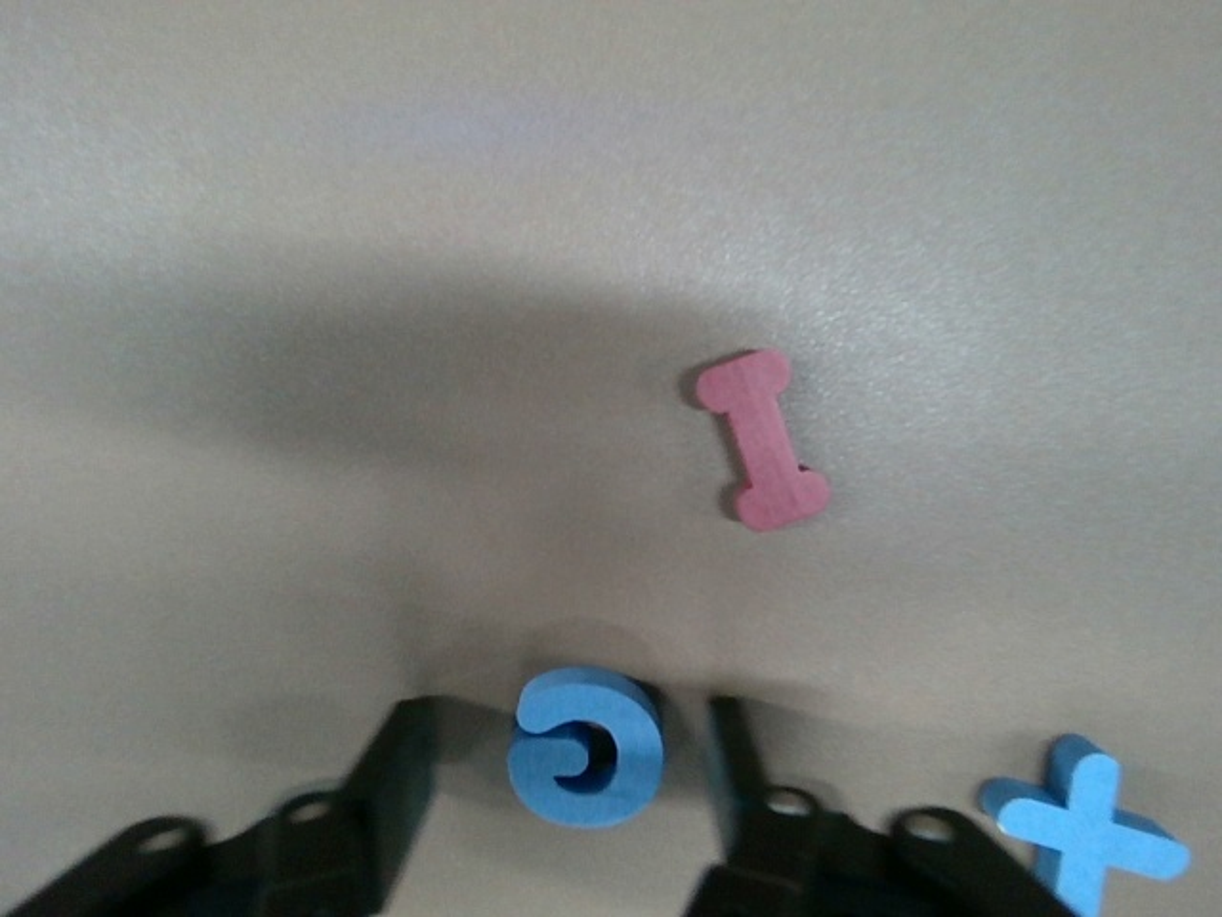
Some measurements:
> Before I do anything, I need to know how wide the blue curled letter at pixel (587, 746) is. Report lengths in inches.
1.2 in
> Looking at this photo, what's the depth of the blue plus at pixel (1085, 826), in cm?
14.0 cm
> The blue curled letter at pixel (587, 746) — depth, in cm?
14.6 cm
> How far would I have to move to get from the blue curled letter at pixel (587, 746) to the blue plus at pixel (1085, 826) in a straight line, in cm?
9.6 cm
